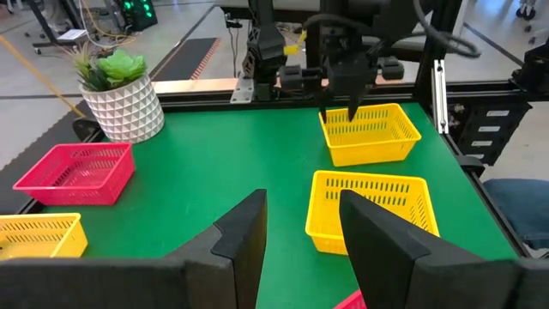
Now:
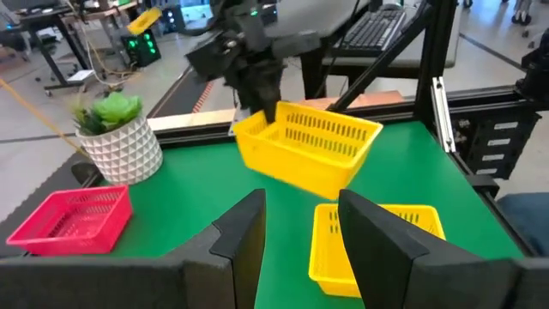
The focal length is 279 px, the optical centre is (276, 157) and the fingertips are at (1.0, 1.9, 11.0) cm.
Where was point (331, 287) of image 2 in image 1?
[323, 244]
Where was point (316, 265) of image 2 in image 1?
[312, 222]
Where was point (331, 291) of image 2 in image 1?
[323, 248]
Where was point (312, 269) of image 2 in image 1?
[308, 225]
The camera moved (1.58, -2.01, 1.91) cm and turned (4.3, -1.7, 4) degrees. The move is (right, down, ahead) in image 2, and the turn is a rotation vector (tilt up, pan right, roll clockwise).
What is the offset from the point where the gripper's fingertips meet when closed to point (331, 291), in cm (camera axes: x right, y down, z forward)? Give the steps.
Match in image 1: (323, 248)
Lens distortion: small
Without the rotation = (323, 248) rotated by (-4.3, 1.7, -4) degrees = (340, 268)
Parallax in y = 268 - 291 = -23 px
Pixels from centre = 268 - 157 = 111 px
Depth = (focal length * move down - pixels from centre * move ahead) / parallax = (279 * (-2.01) - 111 * 1.91) / (-23) = (-560.79 - 212.01) / (-23) = -772.8 / (-23) = 33.6 cm
Right of the camera ~ 6.7 cm
Down from the camera ~ 16.3 cm
Offset = (right, down, depth) - fingertips = (6.7, 16.3, 33.6) - (1.0, 1.9, 11.0) = (5.7, 14.4, 22.6) cm
Would the fingertips close on that exact spot? no
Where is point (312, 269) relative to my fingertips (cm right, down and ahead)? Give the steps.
Match in image 1: (308, 225)
Lens distortion: small
Without the rotation = (308, 225) rotated by (-4.3, 1.7, -4) degrees = (323, 245)
Parallax in y = 245 - 269 = -24 px
Pixels from centre = 245 - 157 = 88 px
Depth = (focal length * move down - pixels from centre * move ahead) / parallax = (279 * (-2.01) - 88 * 1.91) / (-24) = (-560.79 - 168.08) / (-24) = -728.87 / (-24) = 30.4 cm
Right of the camera = (x - centre x) * depth / focal length = (312 - 276) * 30.4 / 279 = 3.9 cm
Down from the camera = (y - centre y) * depth / focal length = (269 - 157) * 30.4 / 279 = 12.2 cm
Offset = (right, down, depth) - fingertips = (3.9, 12.2, 30.4) - (1.0, 1.9, 11.0) = (2.9, 10.3, 19.4) cm
Would the fingertips close on that exact spot? no
